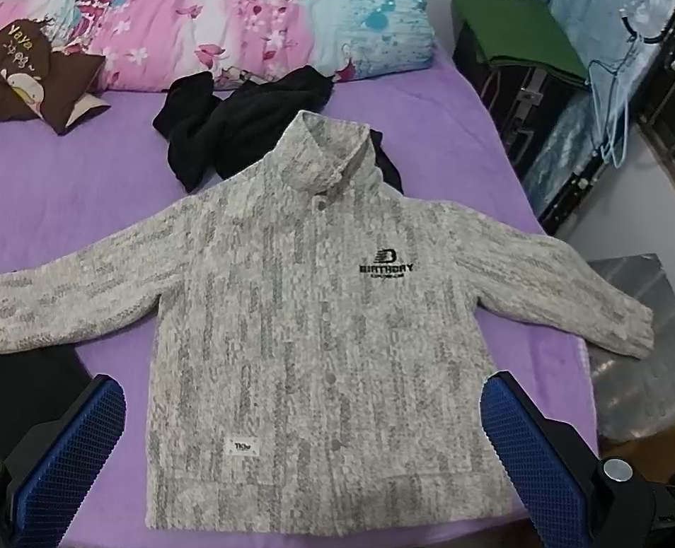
Prompt: At which pixel can you see a brown cushion, and how far away, in inches?
Response: (22, 78), 33.1 in

Prompt: How far away from the viewer does point (386, 78) sit?
Response: 38.8 in

Prompt: Point to the grey jacket, then give the depth in inches.
Response: (306, 326), 22.1 in

Prompt: Find the distance between the rolled flowery quilt located at (178, 29) and the camera.
Response: 36.0 in

Prompt: For this image, determine the depth of point (390, 182).
Response: 29.0 in

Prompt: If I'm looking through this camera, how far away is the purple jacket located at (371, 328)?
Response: I don't see the purple jacket anywhere in the frame.

